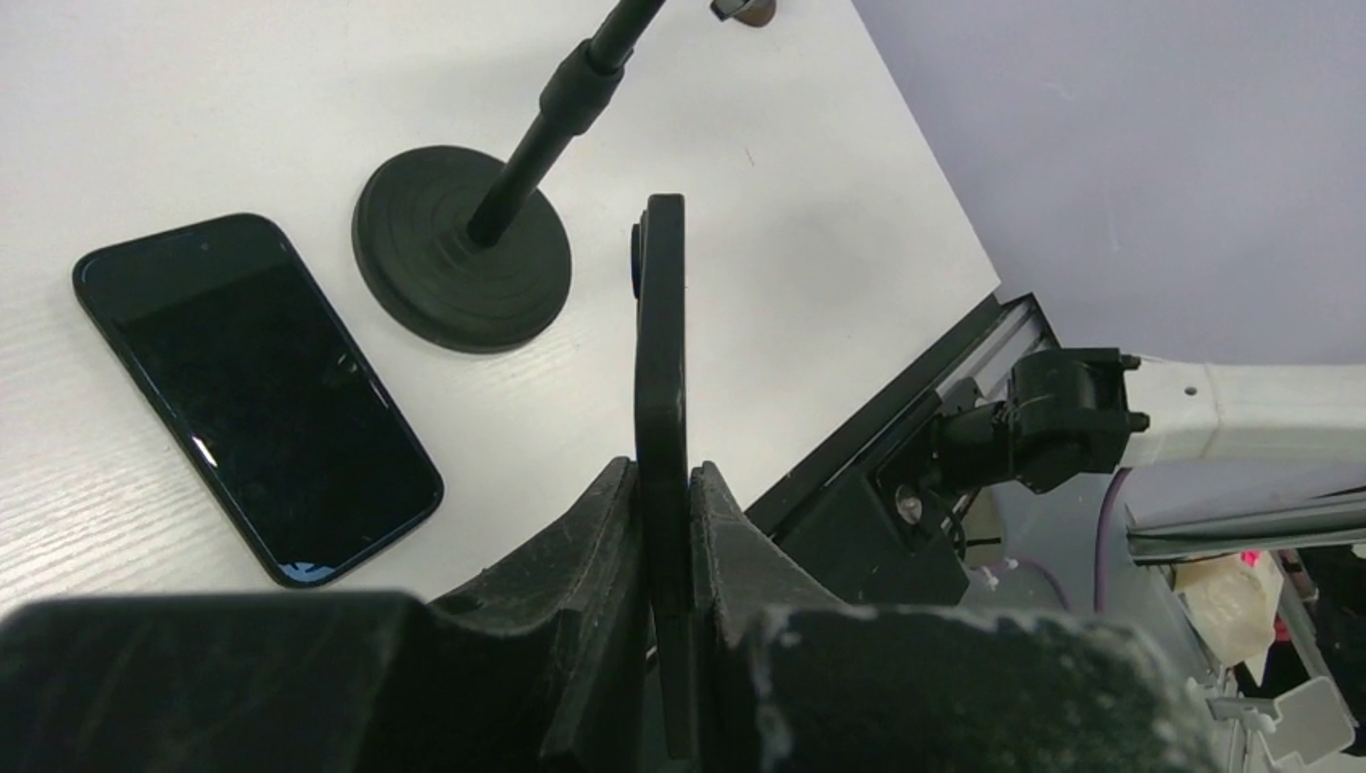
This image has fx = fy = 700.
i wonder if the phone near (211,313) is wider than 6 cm Yes.
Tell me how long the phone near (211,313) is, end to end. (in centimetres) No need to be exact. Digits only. 15
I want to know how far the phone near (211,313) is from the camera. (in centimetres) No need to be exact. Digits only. 28
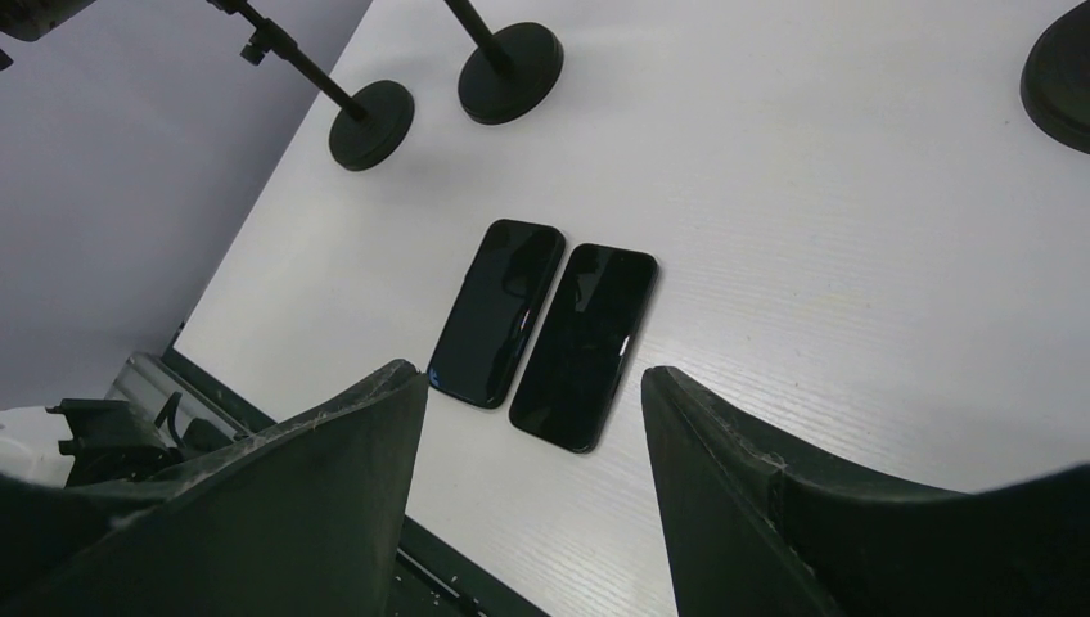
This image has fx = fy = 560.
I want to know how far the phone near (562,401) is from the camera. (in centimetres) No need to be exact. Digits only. 39
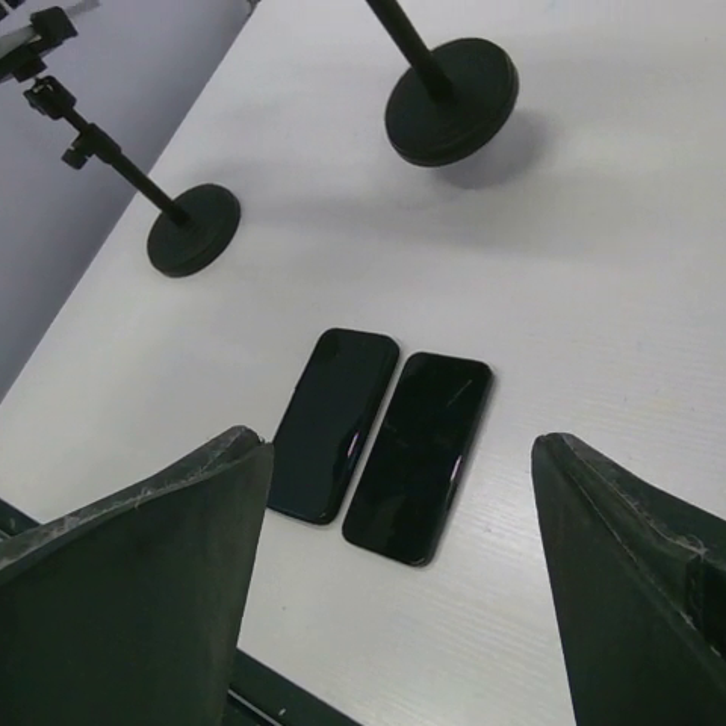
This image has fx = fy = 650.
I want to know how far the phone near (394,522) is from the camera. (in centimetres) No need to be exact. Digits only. 44
